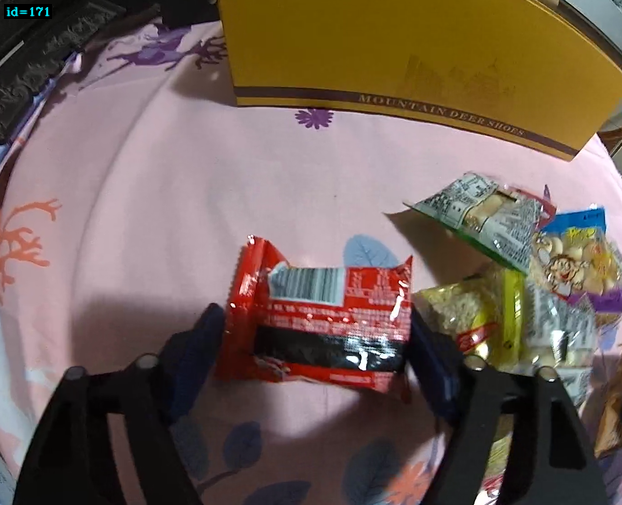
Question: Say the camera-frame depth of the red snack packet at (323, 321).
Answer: 9.9 centimetres

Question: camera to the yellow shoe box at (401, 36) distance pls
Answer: 12.0 centimetres

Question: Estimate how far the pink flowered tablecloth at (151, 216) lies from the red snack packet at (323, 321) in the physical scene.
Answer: 11.6 centimetres

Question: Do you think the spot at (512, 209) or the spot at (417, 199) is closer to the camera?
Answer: the spot at (512, 209)

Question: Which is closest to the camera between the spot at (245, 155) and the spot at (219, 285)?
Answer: the spot at (219, 285)

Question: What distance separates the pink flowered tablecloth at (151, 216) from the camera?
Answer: 14.3 centimetres

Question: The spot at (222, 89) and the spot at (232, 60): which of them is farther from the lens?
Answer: the spot at (222, 89)

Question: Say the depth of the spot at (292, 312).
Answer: 10.2 centimetres

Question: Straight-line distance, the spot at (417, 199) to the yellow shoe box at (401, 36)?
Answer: 10.1 centimetres

